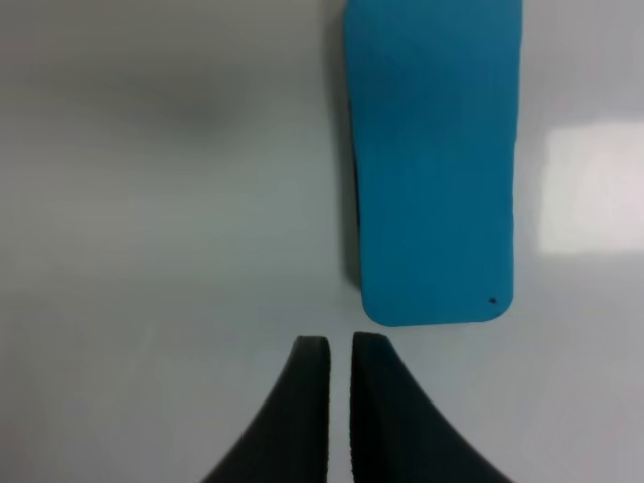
Estimate depth: the spot at 40,174.

20.4 centimetres

Estimate depth: the eraser at 433,162.

18.8 centimetres

Compute the depth of the spot at 84,48 in camera coordinates.

18.8 centimetres

For this image, is the spot at 245,30 less than 8 centimetres away from the camera? (Y/N)

N

How far apart, point to point, are the eraser at 433,162 and the spot at 600,358?

9.4 centimetres

For the spot at 620,107 and the spot at 600,358, whose distance to the camera is larger?

the spot at 600,358

Checking: how far is the spot at 399,293 from my camera right now?

20.2 centimetres

what is distance between the spot at 84,48 and the spot at 245,30

5.1 centimetres

